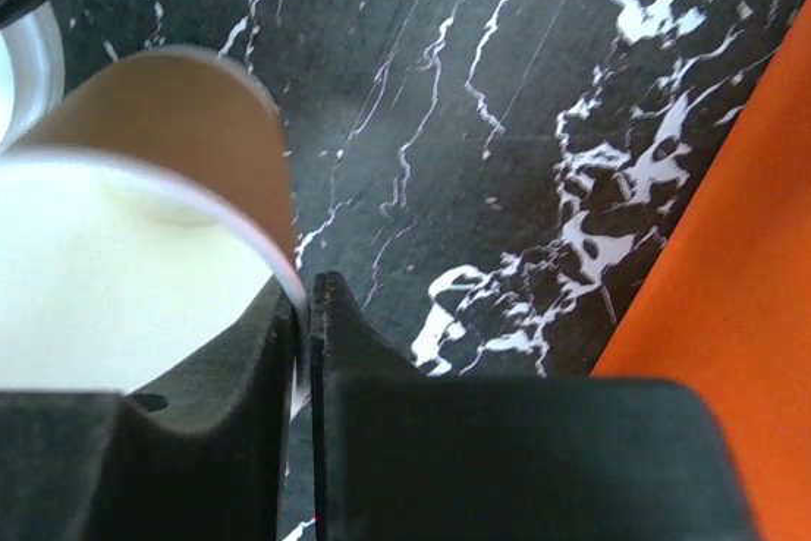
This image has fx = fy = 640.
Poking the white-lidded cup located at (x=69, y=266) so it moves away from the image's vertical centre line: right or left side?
right
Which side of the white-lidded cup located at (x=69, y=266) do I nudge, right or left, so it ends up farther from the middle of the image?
right
